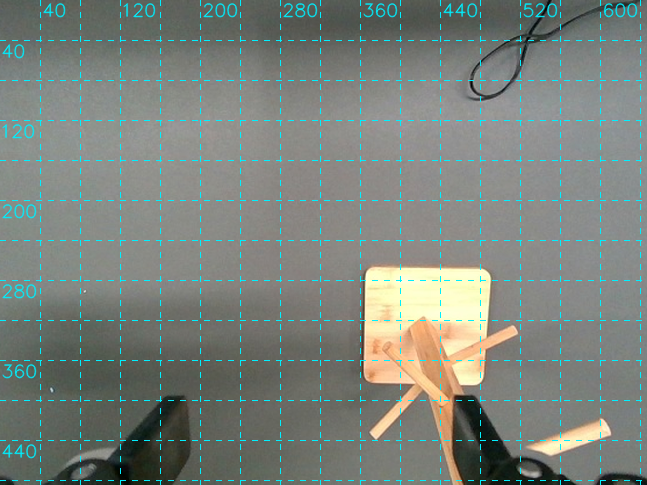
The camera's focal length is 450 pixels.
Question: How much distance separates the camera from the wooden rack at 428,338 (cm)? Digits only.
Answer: 51.2

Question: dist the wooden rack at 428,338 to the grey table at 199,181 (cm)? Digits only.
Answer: 34.4

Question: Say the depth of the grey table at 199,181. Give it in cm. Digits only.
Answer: 58.2

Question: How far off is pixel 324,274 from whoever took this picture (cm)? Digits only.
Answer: 58.8

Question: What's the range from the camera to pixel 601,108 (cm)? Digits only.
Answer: 52.7

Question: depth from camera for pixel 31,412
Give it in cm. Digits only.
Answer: 65.6

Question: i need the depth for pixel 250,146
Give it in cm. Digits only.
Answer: 56.9

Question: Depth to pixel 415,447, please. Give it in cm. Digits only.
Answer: 61.9

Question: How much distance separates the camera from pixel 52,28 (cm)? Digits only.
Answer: 56.5

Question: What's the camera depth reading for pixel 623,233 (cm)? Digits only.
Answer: 54.9

